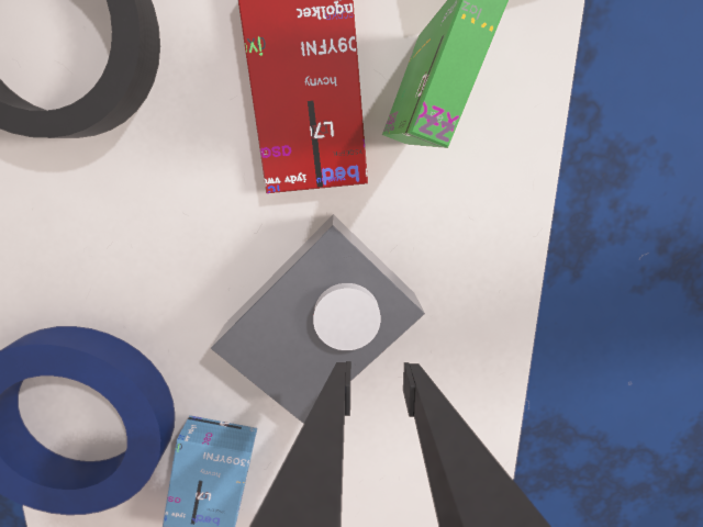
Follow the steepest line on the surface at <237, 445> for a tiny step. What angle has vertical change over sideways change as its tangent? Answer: About 89 degrees.
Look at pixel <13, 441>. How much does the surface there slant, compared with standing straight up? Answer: About 0 degrees.
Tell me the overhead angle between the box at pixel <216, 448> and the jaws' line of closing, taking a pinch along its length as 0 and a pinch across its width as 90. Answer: About 77 degrees.
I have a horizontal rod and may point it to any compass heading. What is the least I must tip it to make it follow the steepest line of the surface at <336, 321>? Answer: About 0 degrees.
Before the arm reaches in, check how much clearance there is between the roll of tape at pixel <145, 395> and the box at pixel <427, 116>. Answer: About 19 cm.
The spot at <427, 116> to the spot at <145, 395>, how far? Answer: About 21 cm.
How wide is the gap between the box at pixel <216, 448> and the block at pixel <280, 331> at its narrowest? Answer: About 4 cm.
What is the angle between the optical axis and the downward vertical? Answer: About 16 degrees.
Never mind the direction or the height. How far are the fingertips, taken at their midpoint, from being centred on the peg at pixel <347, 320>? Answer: About 1 cm.
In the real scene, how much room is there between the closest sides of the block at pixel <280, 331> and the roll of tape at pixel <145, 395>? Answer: About 5 cm.
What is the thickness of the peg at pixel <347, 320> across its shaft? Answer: About 3 cm.
